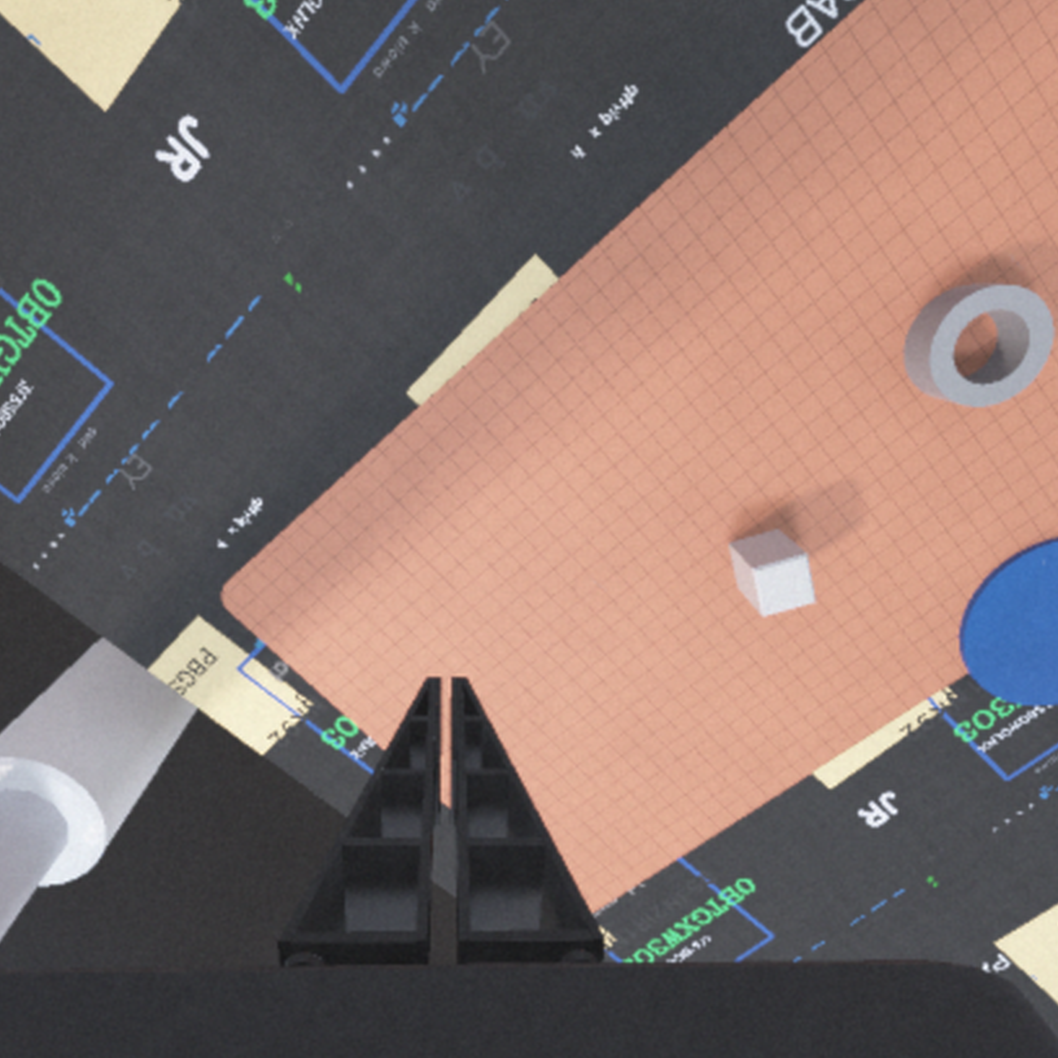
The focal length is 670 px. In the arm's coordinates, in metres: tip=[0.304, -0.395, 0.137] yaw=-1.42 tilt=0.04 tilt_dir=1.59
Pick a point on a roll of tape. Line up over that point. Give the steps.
Roll of tape: at (1007, 359)
Where the gripper would land: (463, 479)
Offset right in the picture: about 0.243 m
Offset up in the picture: about 0.066 m
Picture right, in the arm's axes = (cos(yaw), sin(yaw)) = (cos(-1.42), sin(-1.42)) = (0.150, -0.989)
Picture up, in the arm's axes = (-sin(yaw), cos(yaw)) = (0.989, 0.150)
Move = offset right * picture right + offset up * picture up = 0.243 * (0.150, -0.989) + 0.066 * (0.989, 0.150) = (0.102, -0.230) m
Goal = tip + move = (0.304, -0.395) + (0.102, -0.230) = (0.406, -0.625) m
Length of the move = sqrt(0.102^2 + (-0.230)^2) = 0.252 m
Lined up already (within 0.02 m)? 0.252 >= 0.02, so no
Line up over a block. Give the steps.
Block: at (771, 571)
Where the gripper would land: (463, 479)
Offset right in the picture: about 0.143 m
Offset up in the picture: about -0.030 m
Picture right, in the arm's axes = (cos(yaw), sin(yaw)) = (cos(-1.42), sin(-1.42)) = (0.150, -0.989)
Picture up, in the arm's axes = (-sin(yaw), cos(yaw)) = (0.989, 0.150)
Move = offset right * picture right + offset up * picture up = 0.143 * (0.150, -0.989) + (-0.030) * (0.989, 0.150) = (-0.008, -0.146) m
Goal = tip + move = (0.304, -0.395) + (-0.008, -0.146) = (0.296, -0.541) m
Length of the move = sqrt((-0.008)^2 + (-0.146)^2) = 0.146 m
Lined up already (within 0.02 m)? 0.146 >= 0.02, so no
